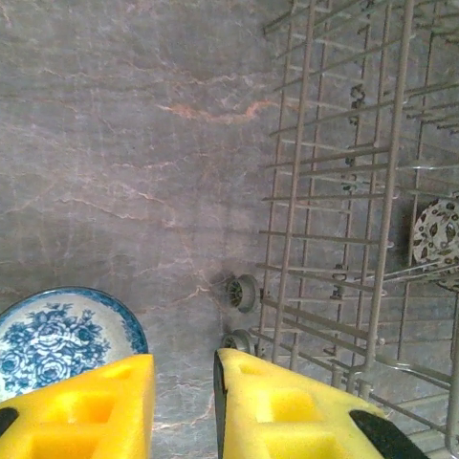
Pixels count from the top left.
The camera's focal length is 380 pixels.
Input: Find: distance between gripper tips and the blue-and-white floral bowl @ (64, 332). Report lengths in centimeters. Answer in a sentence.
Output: The gap from the gripper tips to the blue-and-white floral bowl is around 21.9 cm.
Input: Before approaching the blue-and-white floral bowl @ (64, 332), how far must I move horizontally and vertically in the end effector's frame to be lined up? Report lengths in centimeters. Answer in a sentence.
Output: Aligning the claw with the blue-and-white floral bowl @ (64, 332) in gripper coordinates takes 9.2 cm to the left and 12.4 cm down.
